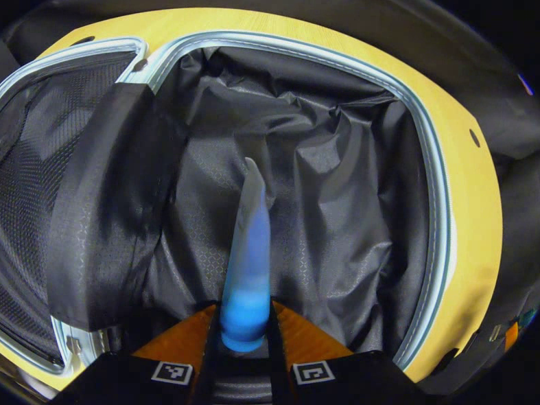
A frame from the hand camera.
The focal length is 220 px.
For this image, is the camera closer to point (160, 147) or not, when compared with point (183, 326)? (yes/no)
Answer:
no
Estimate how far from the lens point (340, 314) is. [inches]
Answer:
about 6.4 in
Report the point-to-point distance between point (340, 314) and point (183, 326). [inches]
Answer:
about 5.3 in
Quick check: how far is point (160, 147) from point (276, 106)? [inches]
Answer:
about 4.7 in
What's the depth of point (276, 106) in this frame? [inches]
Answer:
about 7.4 in
